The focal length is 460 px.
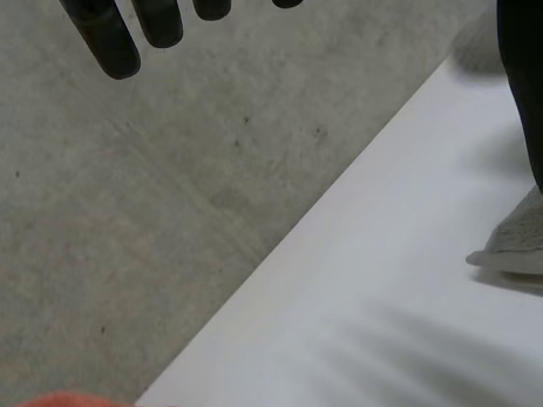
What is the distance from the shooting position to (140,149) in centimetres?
64.1

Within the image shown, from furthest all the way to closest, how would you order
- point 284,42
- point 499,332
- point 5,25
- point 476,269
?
point 284,42, point 5,25, point 476,269, point 499,332

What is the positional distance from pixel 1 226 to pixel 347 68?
546mm

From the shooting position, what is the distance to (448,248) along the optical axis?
0.374 metres

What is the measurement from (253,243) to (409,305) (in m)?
0.365

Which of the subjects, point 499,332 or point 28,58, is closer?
point 499,332

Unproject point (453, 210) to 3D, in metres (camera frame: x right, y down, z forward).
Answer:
(0.165, 0.006, 0.409)

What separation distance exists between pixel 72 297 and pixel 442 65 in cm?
69.6

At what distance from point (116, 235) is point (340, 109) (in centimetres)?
39.0

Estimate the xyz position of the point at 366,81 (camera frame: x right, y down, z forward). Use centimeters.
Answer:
(16.0, -20.6, 75.7)

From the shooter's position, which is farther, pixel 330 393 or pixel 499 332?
pixel 330 393

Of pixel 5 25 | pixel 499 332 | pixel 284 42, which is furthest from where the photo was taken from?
pixel 284 42

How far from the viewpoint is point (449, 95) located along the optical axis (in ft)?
2.114

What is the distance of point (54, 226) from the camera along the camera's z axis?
607mm

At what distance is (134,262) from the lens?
2.102 ft

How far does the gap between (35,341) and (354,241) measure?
420 millimetres

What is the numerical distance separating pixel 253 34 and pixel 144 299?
1.368 ft

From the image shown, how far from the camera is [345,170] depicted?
0.737 meters

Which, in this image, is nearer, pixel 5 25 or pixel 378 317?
pixel 378 317

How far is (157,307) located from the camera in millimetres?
651

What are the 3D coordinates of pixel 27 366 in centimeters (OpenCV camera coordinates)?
(-30.3, 20.3, 60.0)

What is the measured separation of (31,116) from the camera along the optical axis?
1.956 feet

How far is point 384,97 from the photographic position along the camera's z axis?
0.769 meters
